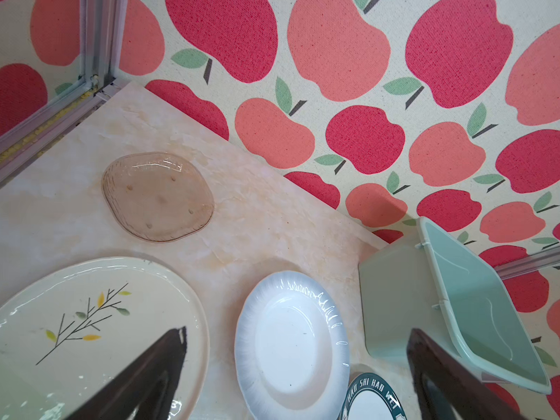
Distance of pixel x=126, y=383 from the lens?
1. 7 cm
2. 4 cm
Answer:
1
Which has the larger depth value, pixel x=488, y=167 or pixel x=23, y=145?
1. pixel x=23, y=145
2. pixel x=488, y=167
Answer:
2
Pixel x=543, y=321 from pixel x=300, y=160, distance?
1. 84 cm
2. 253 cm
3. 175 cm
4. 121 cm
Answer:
1
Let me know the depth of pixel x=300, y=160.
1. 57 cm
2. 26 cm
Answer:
1
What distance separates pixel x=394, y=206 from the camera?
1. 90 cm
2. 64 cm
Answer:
2
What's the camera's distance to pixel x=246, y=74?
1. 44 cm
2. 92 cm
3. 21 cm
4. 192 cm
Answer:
1
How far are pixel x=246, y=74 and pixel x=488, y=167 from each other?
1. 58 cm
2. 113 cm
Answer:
1
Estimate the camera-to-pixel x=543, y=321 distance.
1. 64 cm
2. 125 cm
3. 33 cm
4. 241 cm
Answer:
1
